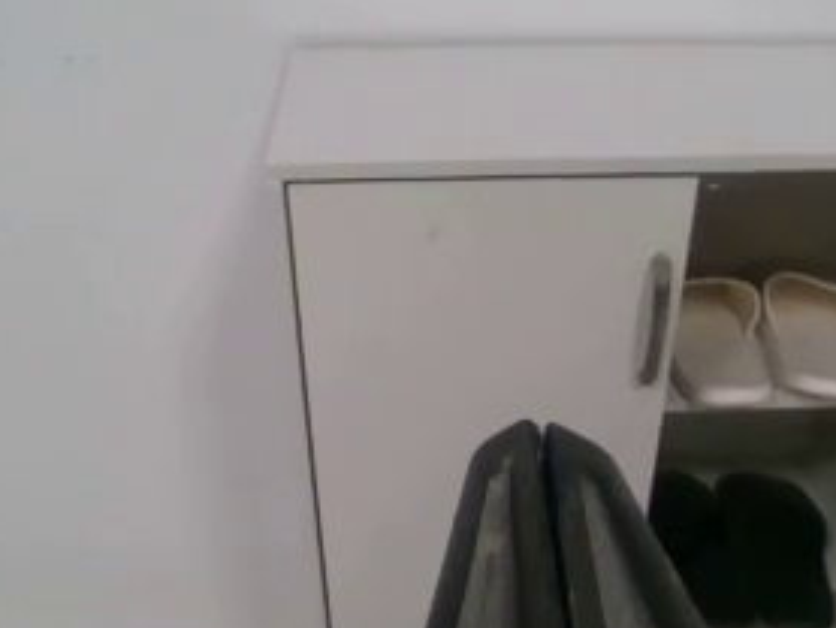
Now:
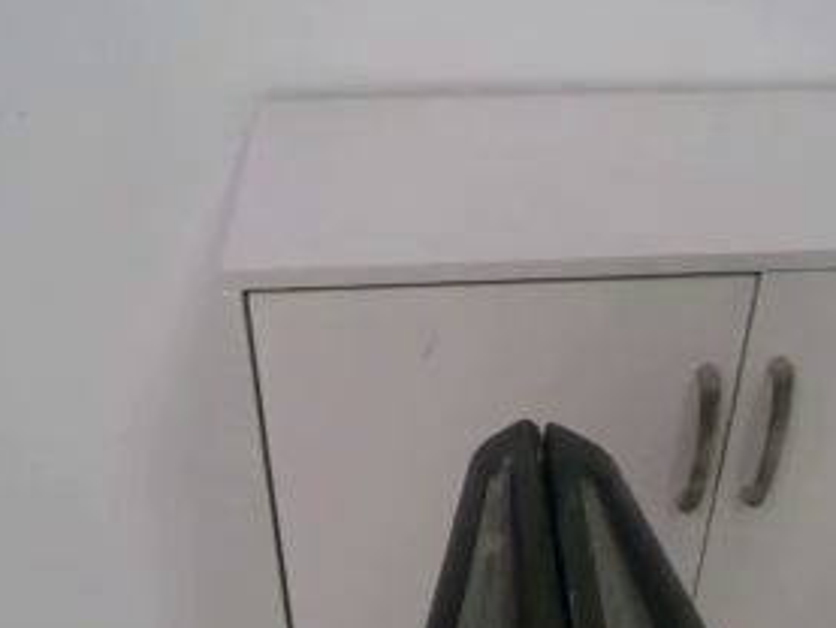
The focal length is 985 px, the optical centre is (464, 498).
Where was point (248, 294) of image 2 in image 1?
[288, 184]
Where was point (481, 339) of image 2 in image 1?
[476, 229]
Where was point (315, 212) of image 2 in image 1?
[342, 128]
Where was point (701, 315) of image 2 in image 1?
[656, 211]
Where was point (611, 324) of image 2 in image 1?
[582, 218]
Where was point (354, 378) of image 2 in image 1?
[373, 261]
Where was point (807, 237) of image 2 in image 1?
[743, 147]
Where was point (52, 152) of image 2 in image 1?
[117, 93]
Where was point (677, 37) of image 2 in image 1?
out of view
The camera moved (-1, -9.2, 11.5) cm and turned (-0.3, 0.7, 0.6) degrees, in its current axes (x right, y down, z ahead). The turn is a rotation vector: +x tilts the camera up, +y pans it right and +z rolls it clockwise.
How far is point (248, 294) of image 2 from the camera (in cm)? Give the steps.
Match in image 1: (288, 184)
Lens distortion: small
Without the rotation = (288, 184) rotated by (0.3, -0.7, -0.6) degrees = (272, 180)
Disparity in y = 180 - 294 = -114 px
Pixels from centre = 180 - 498 = -318 px
Depth = (focal length × move down - pixels from centre × move ahead) / disparity = (985 × (-9.2) - (-318) × 11.5) / (-114) = (-9062 - (-3657)) / (-114) = -5405 / (-114) = 47.4 cm
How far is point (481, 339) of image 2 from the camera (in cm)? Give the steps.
Match in image 1: (476, 229)
Lens distortion: small
Without the rotation = (476, 229) rotated by (0.3, -0.7, -0.6) degrees = (461, 223)
Disparity in y = 223 - 339 = -116 px
Pixels from centre = 223 - 498 = -275 px
Depth = (focal length × move down - pixels from centre × move ahead) / disparity = (985 × (-9.2) - (-275) × 11.5) / (-116) = (-9062 - (-3162.5)) / (-116) = -5899.5 / (-116) = 50.9 cm
